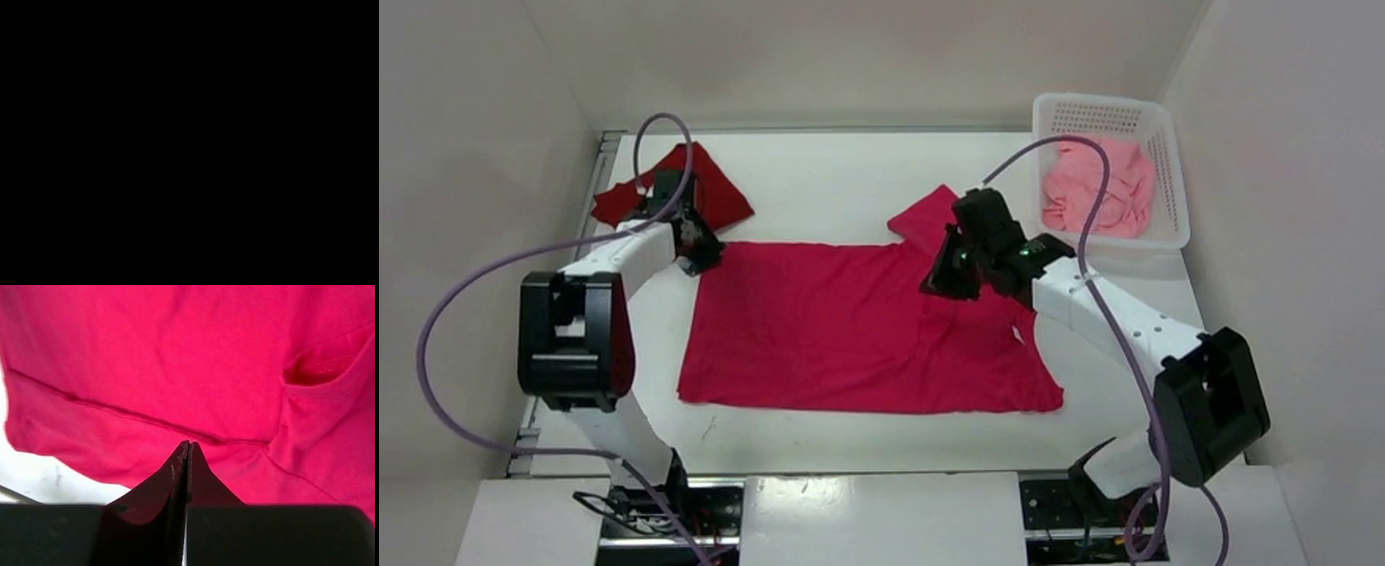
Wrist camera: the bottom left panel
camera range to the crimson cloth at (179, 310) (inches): 10
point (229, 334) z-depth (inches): 10
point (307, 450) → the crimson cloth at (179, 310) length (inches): 6
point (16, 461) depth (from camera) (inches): 21
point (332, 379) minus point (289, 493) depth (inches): -2
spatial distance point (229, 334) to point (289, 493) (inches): 5
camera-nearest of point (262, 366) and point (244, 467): point (262, 366)
